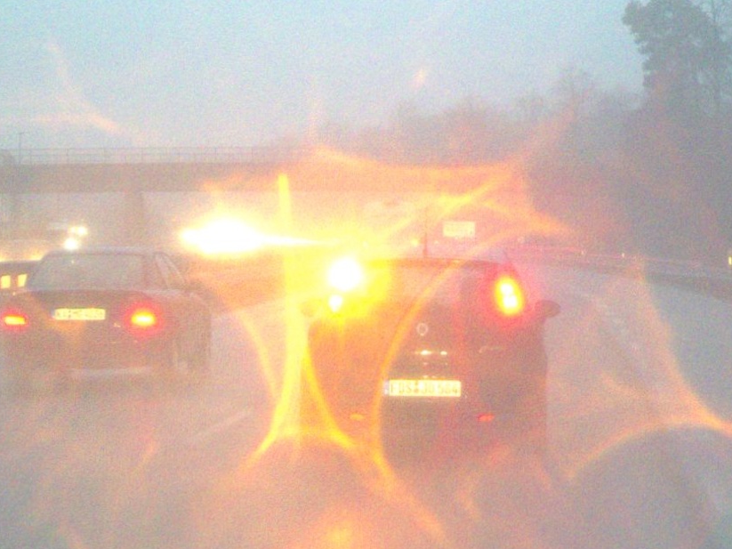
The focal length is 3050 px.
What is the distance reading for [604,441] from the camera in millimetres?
19092

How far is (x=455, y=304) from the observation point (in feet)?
62.8

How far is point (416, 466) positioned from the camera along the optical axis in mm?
19098

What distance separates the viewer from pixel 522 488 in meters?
19.0

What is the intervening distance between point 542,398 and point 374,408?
105 cm

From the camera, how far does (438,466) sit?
19.1 m

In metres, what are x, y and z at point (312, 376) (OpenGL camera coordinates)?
(-0.34, -0.64, -19.15)

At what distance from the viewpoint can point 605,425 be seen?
62.8 feet

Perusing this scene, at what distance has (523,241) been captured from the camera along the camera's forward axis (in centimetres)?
1903

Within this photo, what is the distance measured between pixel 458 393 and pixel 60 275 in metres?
9.86

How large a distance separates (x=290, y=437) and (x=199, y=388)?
9290mm

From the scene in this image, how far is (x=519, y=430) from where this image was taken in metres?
19.1

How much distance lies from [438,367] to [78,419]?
9750 millimetres

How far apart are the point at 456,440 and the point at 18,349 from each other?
32.9 feet

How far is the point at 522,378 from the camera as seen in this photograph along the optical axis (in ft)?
62.5

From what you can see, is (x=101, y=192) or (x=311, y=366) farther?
(x=101, y=192)

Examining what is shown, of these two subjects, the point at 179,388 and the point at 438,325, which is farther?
the point at 179,388

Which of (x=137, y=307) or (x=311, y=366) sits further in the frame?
(x=137, y=307)

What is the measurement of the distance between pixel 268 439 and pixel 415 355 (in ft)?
3.48

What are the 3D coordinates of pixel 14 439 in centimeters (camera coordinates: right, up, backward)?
(-322, -150, -2831)

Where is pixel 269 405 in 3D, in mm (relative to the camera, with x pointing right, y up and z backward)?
(-598, -805, -19003)
